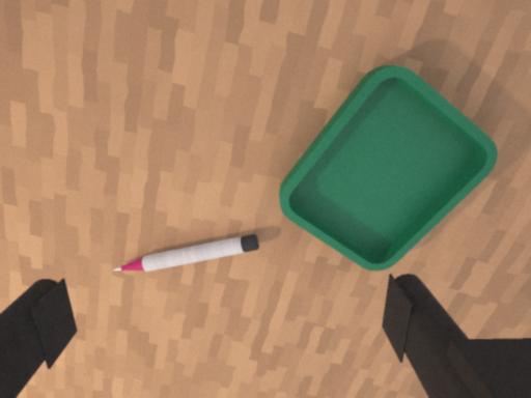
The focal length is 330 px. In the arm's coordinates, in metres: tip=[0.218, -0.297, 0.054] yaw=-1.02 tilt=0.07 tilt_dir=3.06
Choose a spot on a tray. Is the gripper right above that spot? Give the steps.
Tray: pixel (386, 169)
Where the gripper would land: (252, 178)
Gap right in the picture ≈ 0.086 m
Gap up in the picture ≈ 0.007 m
Picture right, in the arm's axes = (cos(yaw), sin(yaw)) = (cos(-1.02), sin(-1.02)) = (0.523, -0.852)
Picture up, in the arm's axes = (-sin(yaw), cos(yaw)) = (0.852, 0.523)
Move = gap right * picture right + gap up * picture up = 0.086 * (0.523, -0.852) + 0.007 * (0.852, 0.523) = (0.051, -0.070) m
Target = tip + move = (0.218, -0.297) + (0.051, -0.070) = (0.269, -0.367) m
Length of the move = sqrt(0.051^2 + (-0.070)^2) = 0.087 m
Lined up (within 0.02 m)? 0.087 >= 0.02, so no
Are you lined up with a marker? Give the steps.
Marker: pixel (194, 254)
Where the gripper would land: (252, 178)
Gap right in the picture ≈ -0.041 m
Gap up in the picture ≈ -0.053 m
Picture right, in the arm's axes = (cos(yaw), sin(yaw)) = (cos(-1.02), sin(-1.02)) = (0.523, -0.852)
Picture up, in the arm's axes = (-sin(yaw), cos(yaw)) = (0.852, 0.523)
Move = gap right * picture right + gap up * picture up = -0.041 * (0.523, -0.852) + (-0.053) * (0.852, 0.523) = (-0.067, 0.007) m
Target = tip + move = (0.218, -0.297) + (-0.067, 0.007) = (0.151, -0.290) m
Length of the move = sqrt((-0.067)^2 + 0.007^2) = 0.067 m
Lined up (within 0.02 m)? 0.067 >= 0.02, so no
